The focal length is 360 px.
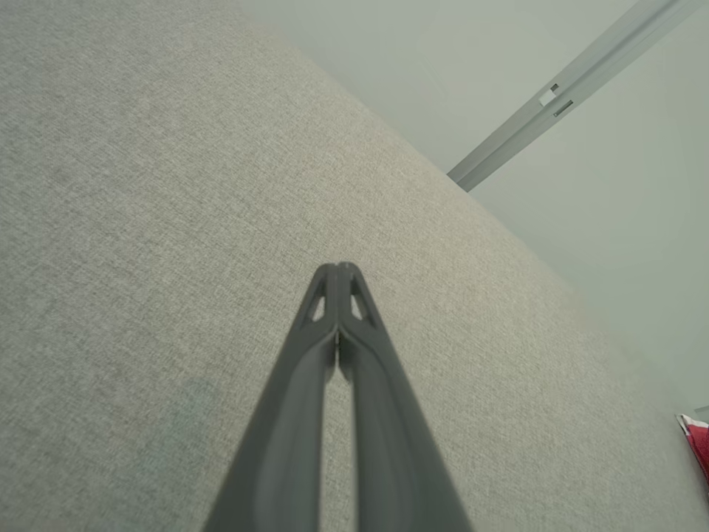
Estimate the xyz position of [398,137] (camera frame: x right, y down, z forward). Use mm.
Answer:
(47, -139, 392)

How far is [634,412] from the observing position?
367 millimetres

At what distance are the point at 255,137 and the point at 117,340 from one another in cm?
15.1

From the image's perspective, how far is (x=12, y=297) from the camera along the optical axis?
0.374ft

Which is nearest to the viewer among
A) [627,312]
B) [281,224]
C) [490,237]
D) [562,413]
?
[281,224]

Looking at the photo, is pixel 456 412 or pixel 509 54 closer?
pixel 456 412

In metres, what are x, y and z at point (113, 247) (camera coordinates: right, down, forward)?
(-0.100, -0.007, 0.142)

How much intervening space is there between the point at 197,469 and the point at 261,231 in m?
0.113

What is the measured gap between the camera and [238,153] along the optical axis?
0.691 feet

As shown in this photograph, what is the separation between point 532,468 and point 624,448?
0.148m

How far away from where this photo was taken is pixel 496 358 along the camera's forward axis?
26.2cm

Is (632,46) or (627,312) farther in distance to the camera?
(627,312)

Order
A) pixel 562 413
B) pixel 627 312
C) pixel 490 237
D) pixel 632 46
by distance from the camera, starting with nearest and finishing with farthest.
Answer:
pixel 562 413
pixel 490 237
pixel 632 46
pixel 627 312

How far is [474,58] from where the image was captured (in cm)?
60.5

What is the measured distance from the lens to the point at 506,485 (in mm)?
208

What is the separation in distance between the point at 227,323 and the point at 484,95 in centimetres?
65.4

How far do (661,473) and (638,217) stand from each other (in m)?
0.579

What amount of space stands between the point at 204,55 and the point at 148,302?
0.656 ft

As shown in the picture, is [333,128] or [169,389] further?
[333,128]

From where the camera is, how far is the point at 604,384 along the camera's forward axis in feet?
1.159

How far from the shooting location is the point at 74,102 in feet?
0.533

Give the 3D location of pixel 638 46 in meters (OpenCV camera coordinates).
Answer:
(0.425, -0.328, 0.543)

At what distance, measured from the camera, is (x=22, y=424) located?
10.3 centimetres
